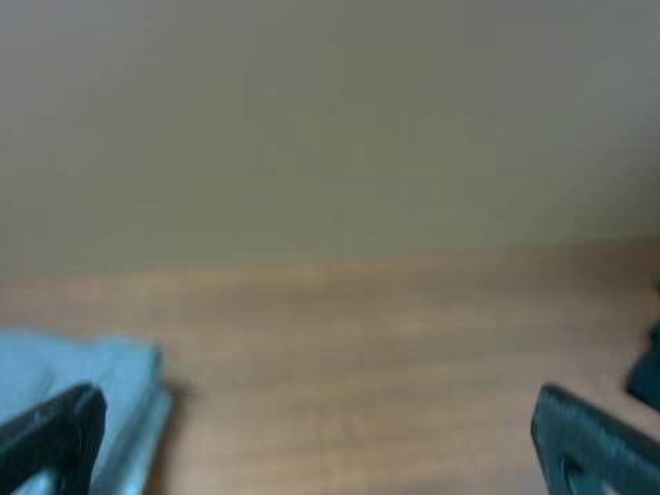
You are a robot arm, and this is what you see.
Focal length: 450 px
Can you tell if point x=623, y=343 is more than 0.4 metres away from the camera? Write 1 for yes and 0 for no.

1

Can you tell if point x=609, y=371 is more than 1 metre away from the camera? Write 1 for yes and 0 for no.

0

Can you tell if point x=589, y=300 is more than 1 metre away from the camera? Write 1 for yes and 0 for no.

0

Can you tell if point x=365, y=227 is more than 1.5 metres away from the camera? Write 1 for yes and 0 for no.

0

Can you tell if point x=327, y=470 is more than 1 metre away from the camera? Write 1 for yes and 0 for no.

0

